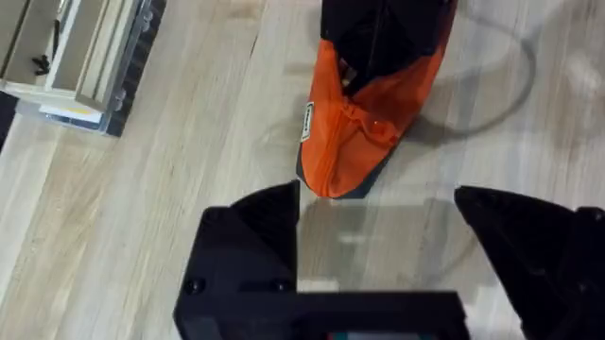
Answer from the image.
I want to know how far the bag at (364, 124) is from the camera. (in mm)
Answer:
283
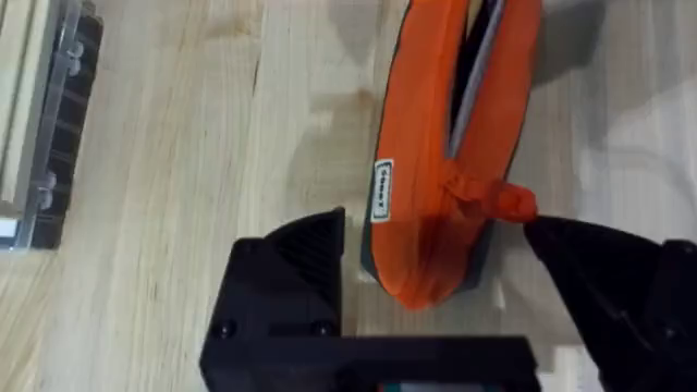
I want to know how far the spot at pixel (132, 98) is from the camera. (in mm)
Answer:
318
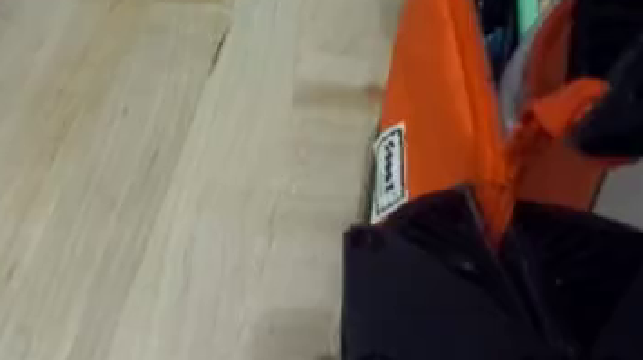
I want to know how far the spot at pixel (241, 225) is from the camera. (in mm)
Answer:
292
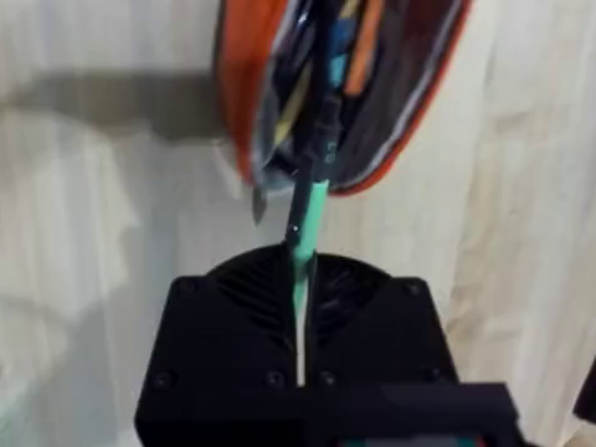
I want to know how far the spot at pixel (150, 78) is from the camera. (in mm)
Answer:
275
